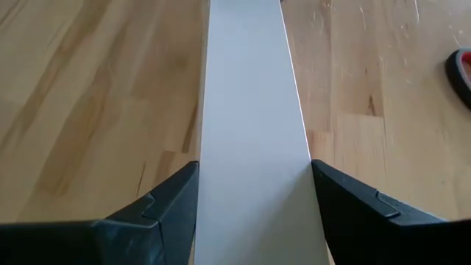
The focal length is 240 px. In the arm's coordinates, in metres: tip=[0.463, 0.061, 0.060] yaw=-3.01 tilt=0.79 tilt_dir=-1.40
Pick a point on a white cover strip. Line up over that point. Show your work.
White cover strip: pixel (250, 110)
Going straight down, the gripper lands at: (257, 174)
Error right in the image ~ -0.002 m
Error up in the image ~ 0.028 m
Image right, in the arm's axes = (cos(yaw), sin(yaw)) = (cos(-3.01), sin(-3.01)) = (-0.991, -0.131)
Image up, in the arm's axes = (-sin(yaw), cos(yaw)) = (0.131, -0.991)
Move = error right * image right + error up * image up = -0.002 * (-0.991, -0.131) + 0.028 * (0.131, -0.991) = (0.006, -0.027) m
New position = tip + move = (0.463, 0.061) + (0.006, -0.027) = (0.469, 0.034) m
Distance to move = sqrt(0.006**2 + (-0.027)**2) = 0.028 m
Lined up before moving (within 0.02 m)? 0.028 >= 0.02, so no
